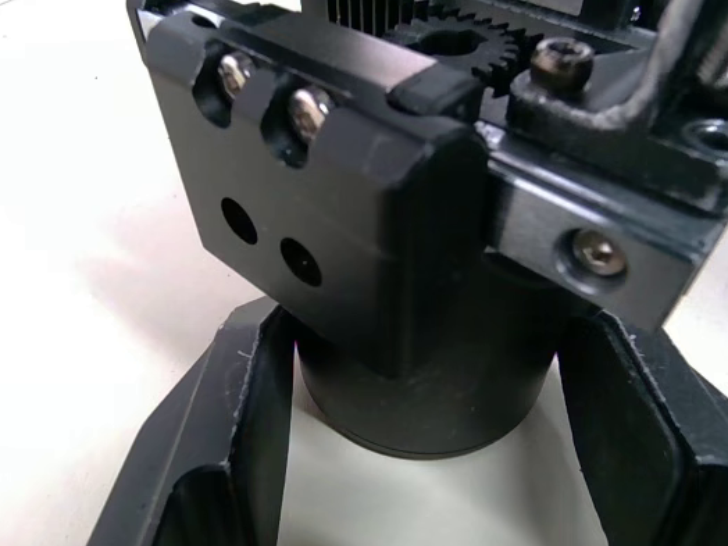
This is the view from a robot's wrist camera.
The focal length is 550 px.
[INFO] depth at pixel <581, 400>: 7.9 centimeters
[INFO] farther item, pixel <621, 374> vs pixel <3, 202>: pixel <3, 202>
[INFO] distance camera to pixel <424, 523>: 8.6 centimeters
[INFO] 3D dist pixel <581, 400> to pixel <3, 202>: 13.7 centimeters
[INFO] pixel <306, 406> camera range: 9.8 centimeters
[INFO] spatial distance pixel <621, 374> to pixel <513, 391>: 1.6 centimeters
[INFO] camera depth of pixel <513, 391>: 7.9 centimeters
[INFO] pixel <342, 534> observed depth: 8.5 centimeters
